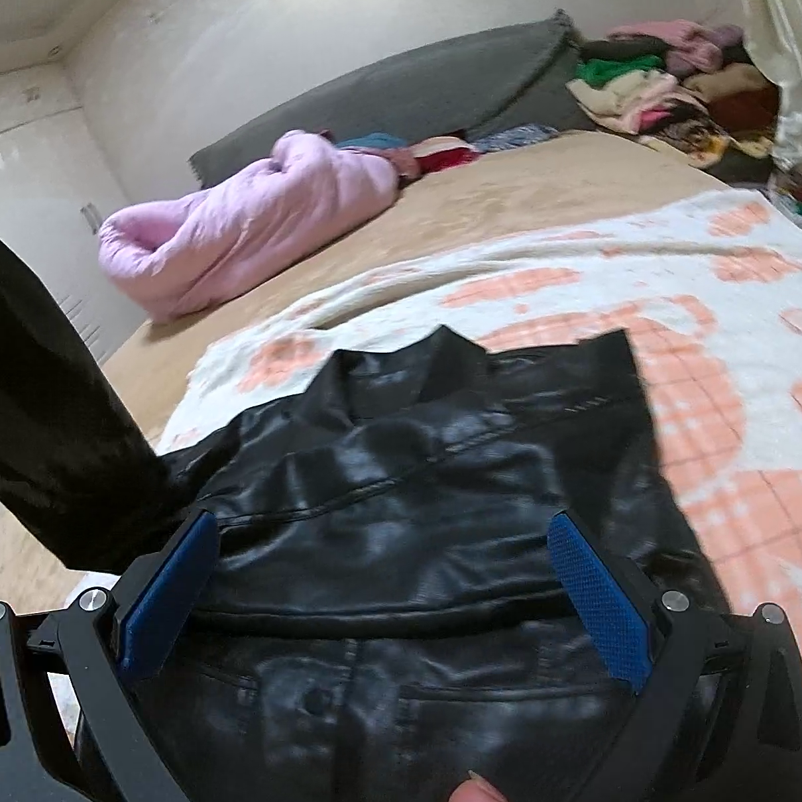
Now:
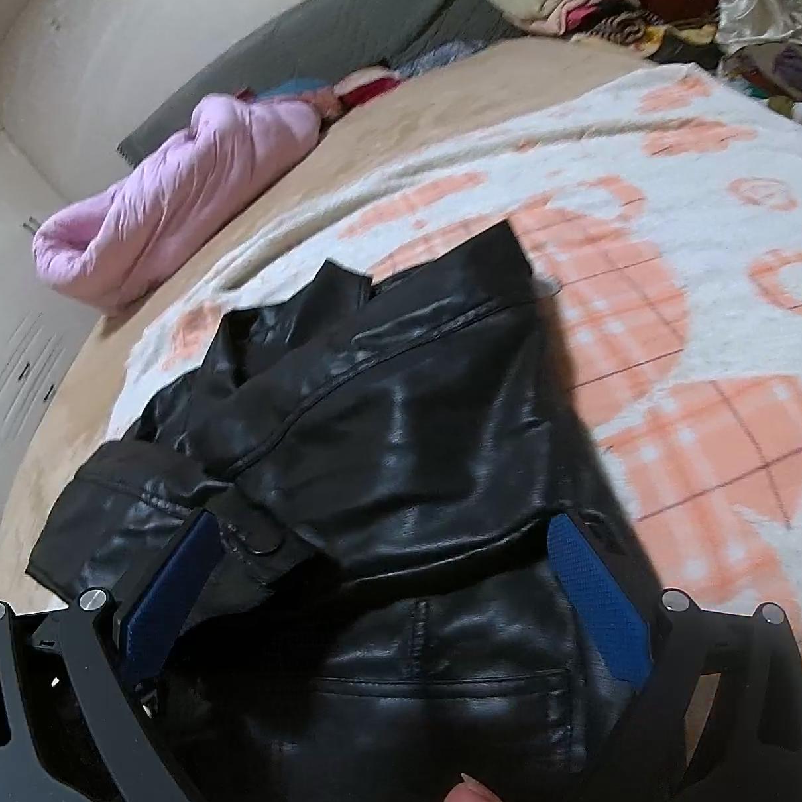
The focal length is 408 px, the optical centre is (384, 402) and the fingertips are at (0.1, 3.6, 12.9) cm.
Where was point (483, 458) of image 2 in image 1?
[610, 512]
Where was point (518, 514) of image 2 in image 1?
[640, 551]
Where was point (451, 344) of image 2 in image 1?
[586, 422]
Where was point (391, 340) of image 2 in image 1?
[534, 410]
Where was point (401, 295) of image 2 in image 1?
[539, 374]
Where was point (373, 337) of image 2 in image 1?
[518, 404]
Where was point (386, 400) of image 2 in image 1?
[532, 458]
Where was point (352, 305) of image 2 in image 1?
[477, 372]
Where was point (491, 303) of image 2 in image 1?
[616, 393]
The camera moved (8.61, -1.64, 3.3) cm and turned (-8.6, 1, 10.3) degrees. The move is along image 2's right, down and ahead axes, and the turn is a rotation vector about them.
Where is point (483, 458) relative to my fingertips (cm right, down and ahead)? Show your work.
Same point in image 1: (610, 512)
Lens distortion: too large to triangulate
Depth by eye ≈ 17.2 cm
Right of the camera ≈ 4.3 cm
Down from the camera ≈ 2.5 cm
From the fingertips = (right, down, depth) − fingertips = (4.3, 2.5, 17.2) − (0.1, 3.6, 12.9) = (4.2, -1.1, 4.3) cm
Between the fingers? no
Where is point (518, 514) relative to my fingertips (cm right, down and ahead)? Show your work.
Same point in image 1: (640, 551)
Lens distortion: too large to triangulate
Depth by eye ≈ 14.4 cm
Right of the camera ≈ 5.1 cm
Down from the camera ≈ 4.2 cm
From the fingertips = (right, down, depth) − fingertips = (5.1, 4.2, 14.4) − (0.1, 3.6, 12.9) = (5.0, 0.6, 1.5) cm
Between the fingers? maybe
